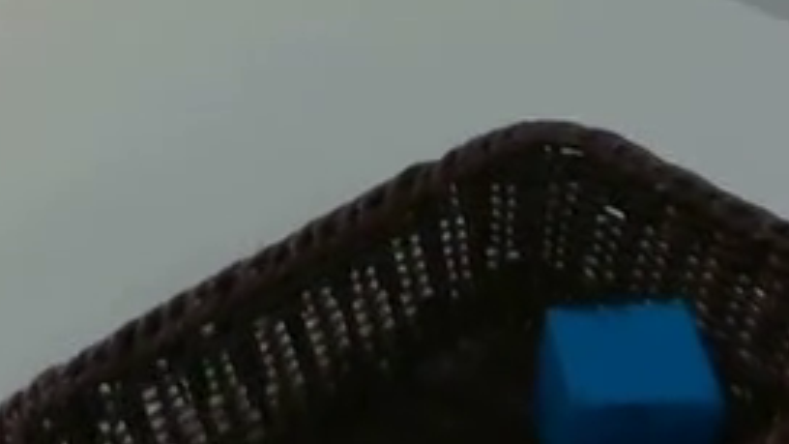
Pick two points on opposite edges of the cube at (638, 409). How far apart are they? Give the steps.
Real size ≈ 6.3 cm
Edge pixels: (534, 415), (723, 405)
Size in pixels = √((723 - 534)² + (415 - 405)²) = 189 px
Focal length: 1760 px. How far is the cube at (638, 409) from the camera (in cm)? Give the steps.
Depth = focal length · real size / size in pixels = 1760 · 6.3 / 189 = 58.7 cm
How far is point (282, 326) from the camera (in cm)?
62.8
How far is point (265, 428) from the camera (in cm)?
63.2
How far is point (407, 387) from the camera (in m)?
0.652
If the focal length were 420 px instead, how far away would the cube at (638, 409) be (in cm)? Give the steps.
Depth = focal length · real size / size in pixels = 420 · 6.3 / 189 = 14.0 cm
